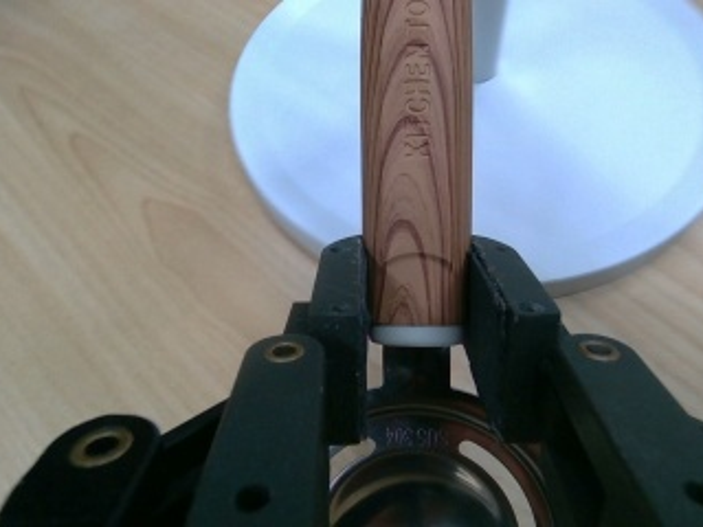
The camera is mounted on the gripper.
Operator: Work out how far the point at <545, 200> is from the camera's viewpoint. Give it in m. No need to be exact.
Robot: Looks like 0.16m.
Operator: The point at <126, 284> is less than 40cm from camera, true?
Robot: yes
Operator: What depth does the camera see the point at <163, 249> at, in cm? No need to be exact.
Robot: The depth is 19cm.
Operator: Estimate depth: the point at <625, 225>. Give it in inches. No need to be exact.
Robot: Somewhere near 6in.
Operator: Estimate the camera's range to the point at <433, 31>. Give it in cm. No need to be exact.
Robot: The depth is 9cm.
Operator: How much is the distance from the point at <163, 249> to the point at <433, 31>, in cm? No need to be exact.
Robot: Straight line: 13cm.
